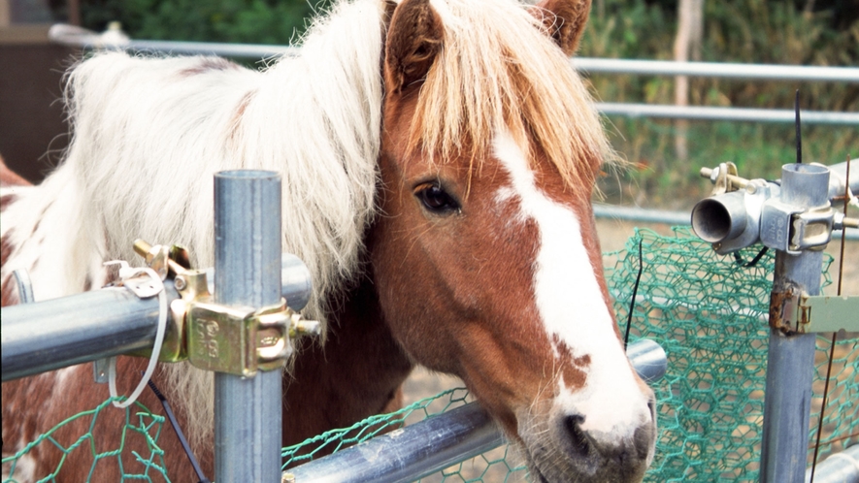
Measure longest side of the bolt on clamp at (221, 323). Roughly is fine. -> About 5 inches.
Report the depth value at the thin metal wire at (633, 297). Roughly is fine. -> About 49 inches.
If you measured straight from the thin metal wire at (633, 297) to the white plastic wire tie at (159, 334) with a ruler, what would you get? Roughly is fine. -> About 22 inches.
